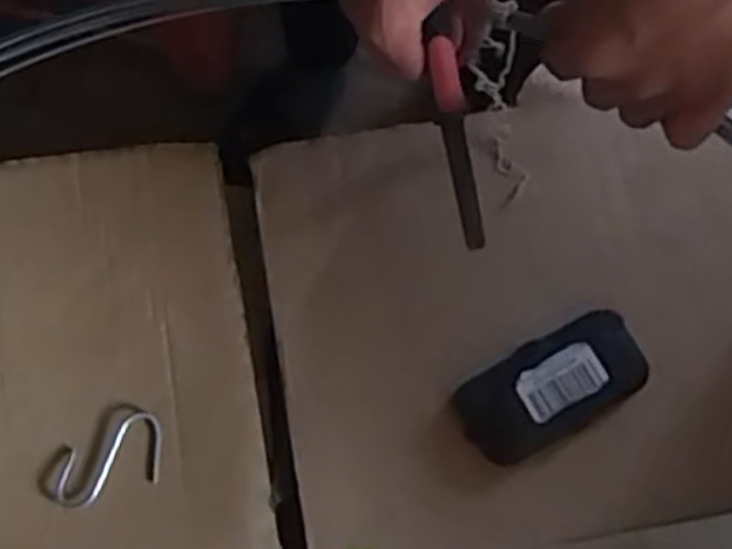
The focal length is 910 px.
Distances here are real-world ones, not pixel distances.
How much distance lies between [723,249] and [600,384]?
0.134 meters

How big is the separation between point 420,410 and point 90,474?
0.190m

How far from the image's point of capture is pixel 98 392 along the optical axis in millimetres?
525

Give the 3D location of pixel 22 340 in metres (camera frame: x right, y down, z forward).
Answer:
(-0.201, 0.039, 0.524)

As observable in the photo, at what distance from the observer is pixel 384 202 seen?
561 millimetres

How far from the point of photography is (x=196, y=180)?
1.852ft

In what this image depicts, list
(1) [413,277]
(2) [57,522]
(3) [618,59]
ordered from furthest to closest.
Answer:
1. (1) [413,277]
2. (2) [57,522]
3. (3) [618,59]

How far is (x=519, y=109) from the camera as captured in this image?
572mm

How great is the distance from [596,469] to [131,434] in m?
0.265

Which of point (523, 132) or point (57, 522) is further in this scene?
point (523, 132)

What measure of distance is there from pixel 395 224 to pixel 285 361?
4.20 inches

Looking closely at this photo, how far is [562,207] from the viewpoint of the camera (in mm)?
575

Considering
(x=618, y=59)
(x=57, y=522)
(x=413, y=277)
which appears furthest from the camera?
(x=413, y=277)

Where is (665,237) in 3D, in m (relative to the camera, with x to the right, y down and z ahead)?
(0.186, -0.025, 0.588)

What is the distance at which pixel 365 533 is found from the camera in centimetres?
51.9

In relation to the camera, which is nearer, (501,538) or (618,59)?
(618,59)

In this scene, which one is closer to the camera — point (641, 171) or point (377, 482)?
point (377, 482)

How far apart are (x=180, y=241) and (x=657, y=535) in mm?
318

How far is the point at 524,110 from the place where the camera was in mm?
575

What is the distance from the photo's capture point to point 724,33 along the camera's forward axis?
15.20 inches

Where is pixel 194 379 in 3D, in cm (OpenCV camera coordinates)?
(-10.0, 6.0, 53.1)

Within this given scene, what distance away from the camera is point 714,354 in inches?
22.54

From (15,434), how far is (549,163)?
35.8 centimetres
